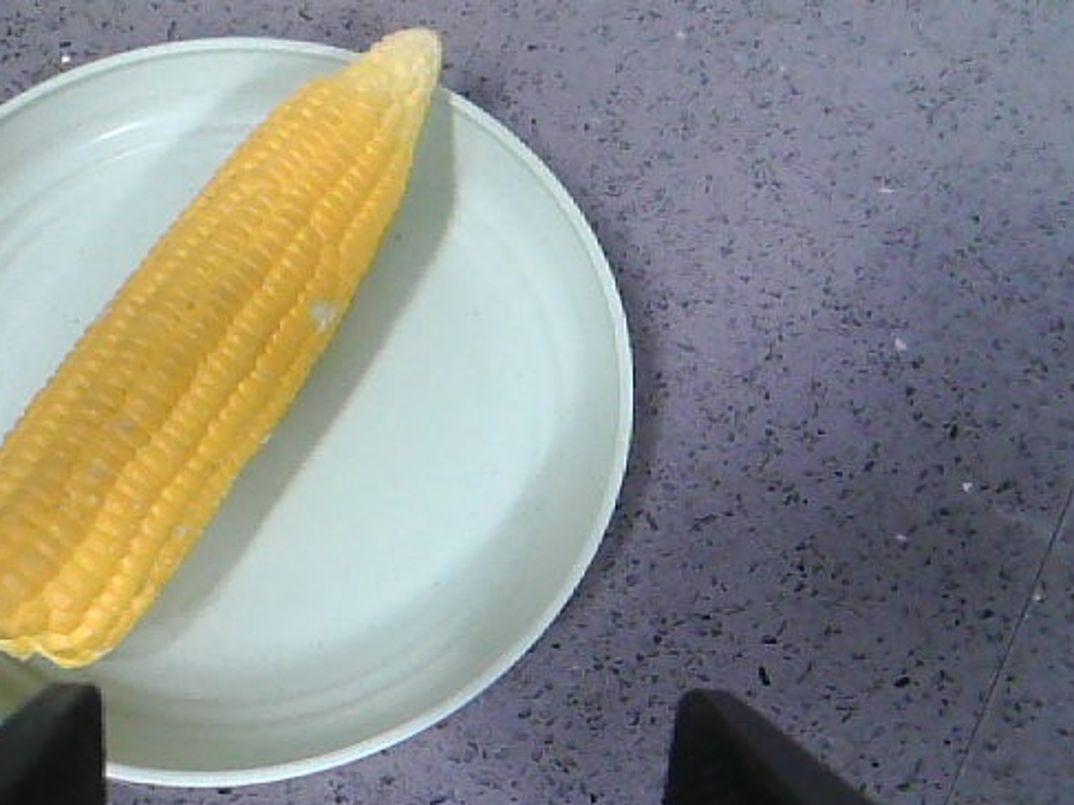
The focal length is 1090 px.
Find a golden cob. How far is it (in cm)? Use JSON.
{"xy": [65, 539], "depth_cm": 22.5}
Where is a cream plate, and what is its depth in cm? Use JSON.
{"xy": [406, 534], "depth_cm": 27.2}
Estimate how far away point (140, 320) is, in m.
0.24
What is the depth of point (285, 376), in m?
0.25
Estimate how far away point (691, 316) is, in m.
0.30
